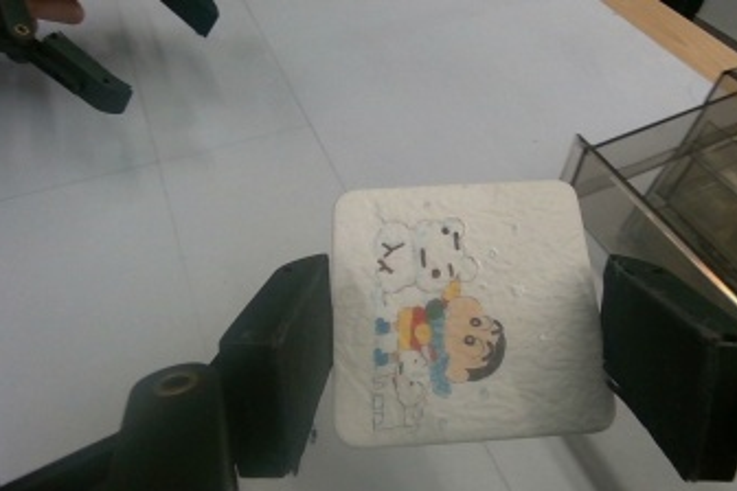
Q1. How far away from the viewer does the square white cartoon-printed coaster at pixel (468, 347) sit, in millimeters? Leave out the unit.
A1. 86

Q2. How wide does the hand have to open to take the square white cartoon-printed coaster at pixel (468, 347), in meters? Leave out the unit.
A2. 0.049

